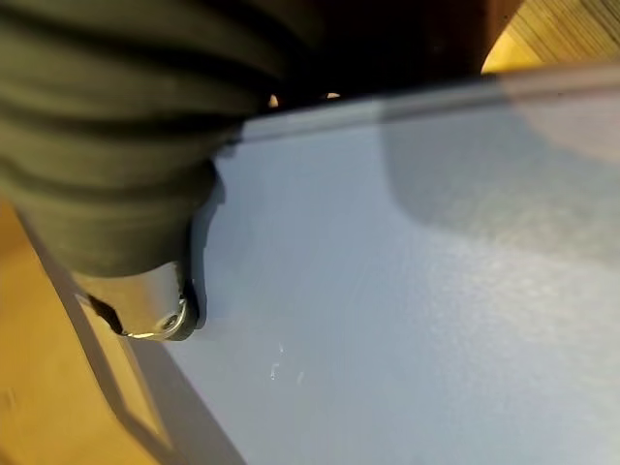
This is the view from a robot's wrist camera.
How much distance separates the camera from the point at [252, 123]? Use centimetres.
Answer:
Roughly 6.9 cm
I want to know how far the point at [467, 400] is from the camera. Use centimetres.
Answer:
Roughly 6.4 cm
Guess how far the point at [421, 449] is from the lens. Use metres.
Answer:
Roughly 0.076 m
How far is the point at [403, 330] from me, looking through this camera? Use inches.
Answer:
Roughly 2.6 in
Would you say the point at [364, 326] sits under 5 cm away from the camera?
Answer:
Nope
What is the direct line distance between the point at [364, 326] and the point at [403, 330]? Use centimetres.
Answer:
Roughly 0.9 cm
